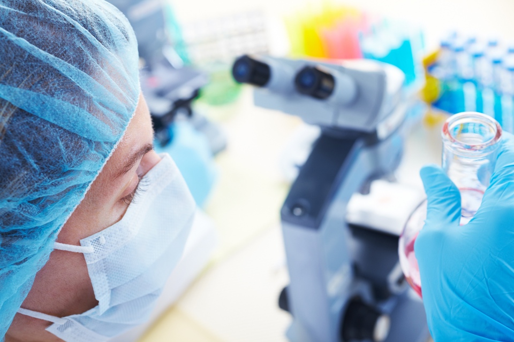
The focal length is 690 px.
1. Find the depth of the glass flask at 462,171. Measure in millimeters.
413 mm
